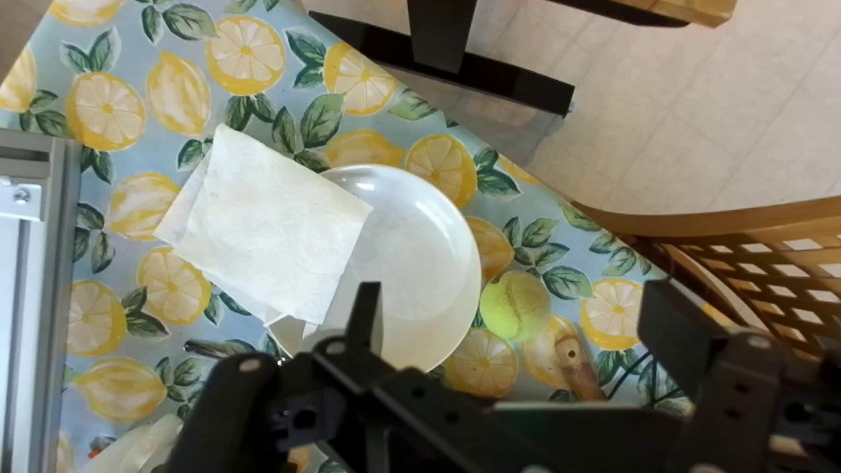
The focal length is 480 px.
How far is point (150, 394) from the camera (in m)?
0.527
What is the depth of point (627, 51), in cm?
121.9
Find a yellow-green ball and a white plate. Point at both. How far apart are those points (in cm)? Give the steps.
Yellow-green ball: at (514, 305), depth ≈ 49.6 cm
White plate: at (424, 263), depth ≈ 48.9 cm
Gap across the image ≈ 10.3 cm
Depth gap = 49.6 − 48.9 = 0.7 cm
Total distance = √(gap across the image² + depth gap²) = √(10.3² + 0.7²) = 10.3 cm
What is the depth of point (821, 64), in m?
1.212
